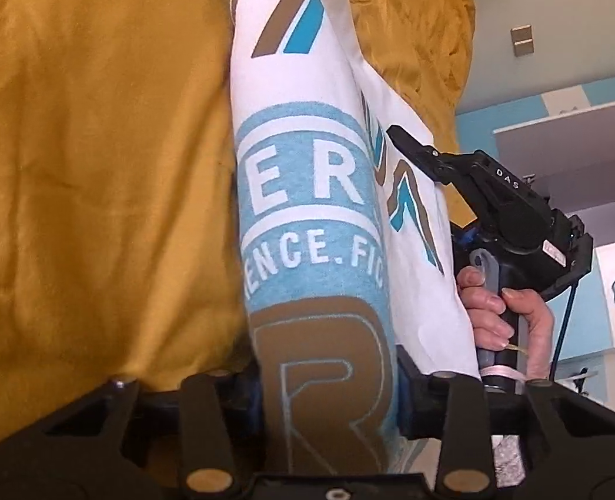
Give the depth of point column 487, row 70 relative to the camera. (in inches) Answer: 64.6 inches
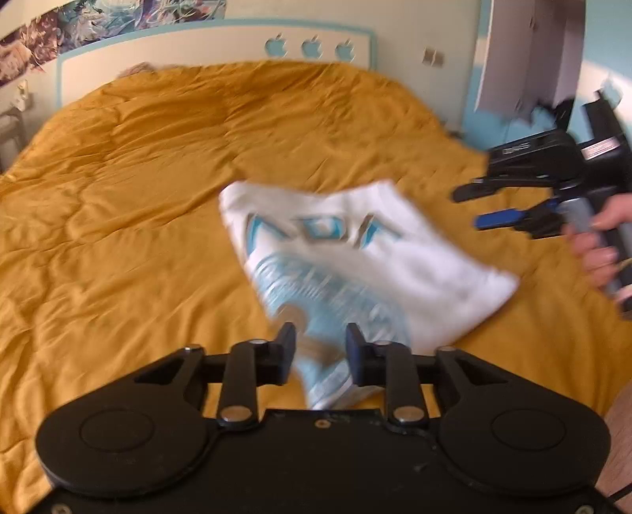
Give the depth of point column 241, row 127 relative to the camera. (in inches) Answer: 30.5 inches
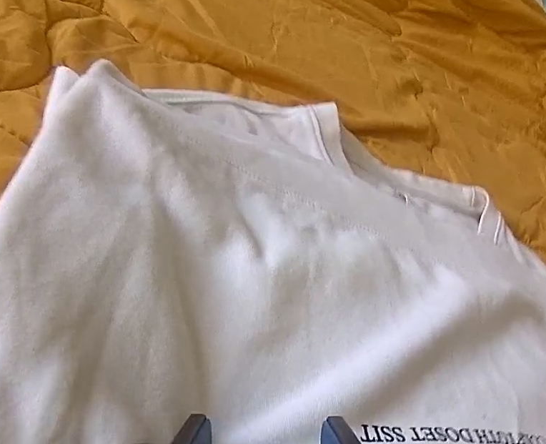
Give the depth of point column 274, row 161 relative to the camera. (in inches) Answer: 12.1 inches
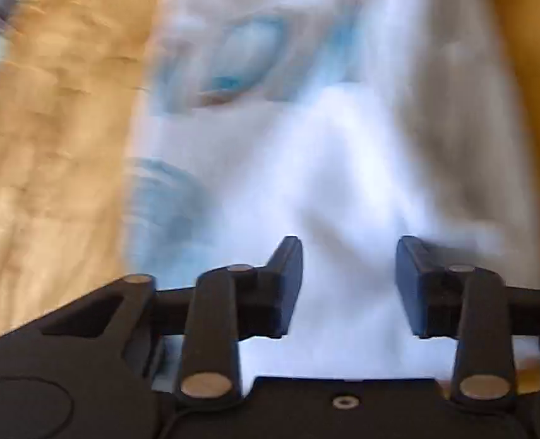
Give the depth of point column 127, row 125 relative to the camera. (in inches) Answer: 16.0 inches
